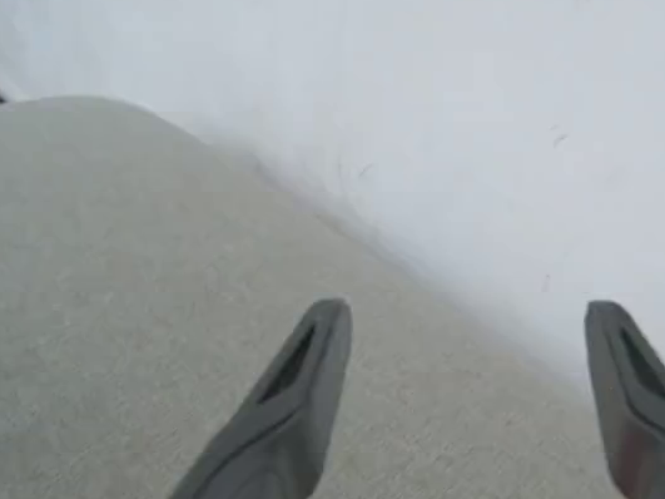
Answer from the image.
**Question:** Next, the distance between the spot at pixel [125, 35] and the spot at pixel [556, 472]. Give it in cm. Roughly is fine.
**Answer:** Around 73 cm.

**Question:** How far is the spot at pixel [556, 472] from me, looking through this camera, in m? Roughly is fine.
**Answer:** Around 0.34 m.

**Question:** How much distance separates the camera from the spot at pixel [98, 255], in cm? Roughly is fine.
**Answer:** Around 46 cm.

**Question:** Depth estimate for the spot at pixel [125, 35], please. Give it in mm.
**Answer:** Around 831 mm.

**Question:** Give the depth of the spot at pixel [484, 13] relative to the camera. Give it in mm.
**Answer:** Around 398 mm.

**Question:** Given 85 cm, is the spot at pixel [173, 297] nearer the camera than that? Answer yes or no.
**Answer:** Yes.

